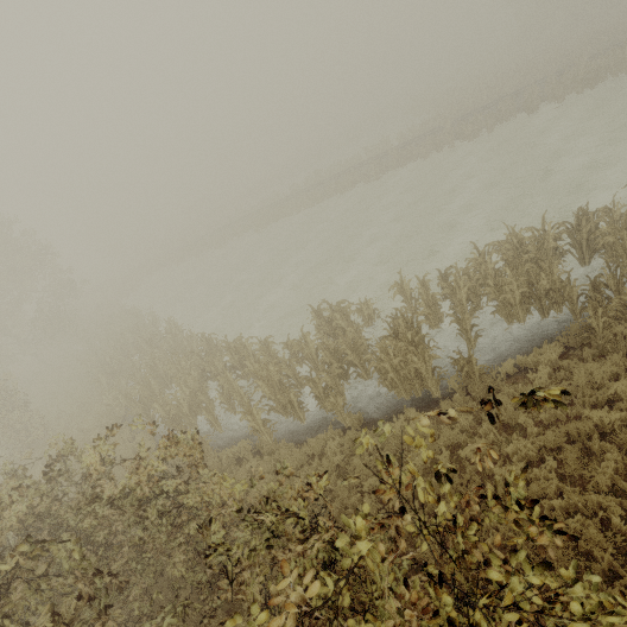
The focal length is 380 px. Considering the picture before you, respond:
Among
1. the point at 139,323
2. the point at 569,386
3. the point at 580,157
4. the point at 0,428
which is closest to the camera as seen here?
the point at 569,386

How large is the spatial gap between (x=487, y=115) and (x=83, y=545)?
33217mm

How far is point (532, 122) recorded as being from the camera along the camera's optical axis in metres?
26.6

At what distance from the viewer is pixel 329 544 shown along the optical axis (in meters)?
3.46

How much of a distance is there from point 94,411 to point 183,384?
6.46m

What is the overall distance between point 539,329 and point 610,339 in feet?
5.28

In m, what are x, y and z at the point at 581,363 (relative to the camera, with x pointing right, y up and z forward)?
(5.61, -1.07, 8.02)

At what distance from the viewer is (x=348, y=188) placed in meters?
34.1

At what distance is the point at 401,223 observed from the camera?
2285cm

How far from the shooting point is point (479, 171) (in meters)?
24.1

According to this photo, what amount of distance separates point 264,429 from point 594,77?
30397 millimetres

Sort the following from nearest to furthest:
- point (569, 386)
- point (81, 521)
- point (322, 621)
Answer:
point (322, 621)
point (81, 521)
point (569, 386)

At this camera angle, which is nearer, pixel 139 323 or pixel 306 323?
pixel 306 323

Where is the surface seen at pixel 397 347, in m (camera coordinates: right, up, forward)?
(2.10, -0.86, 9.58)

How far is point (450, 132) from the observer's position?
29030mm

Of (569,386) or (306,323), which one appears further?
(306,323)

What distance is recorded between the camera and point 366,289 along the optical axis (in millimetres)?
17861

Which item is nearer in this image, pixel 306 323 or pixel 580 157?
pixel 306 323

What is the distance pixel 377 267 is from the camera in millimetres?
19303

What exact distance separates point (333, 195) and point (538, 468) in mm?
31745
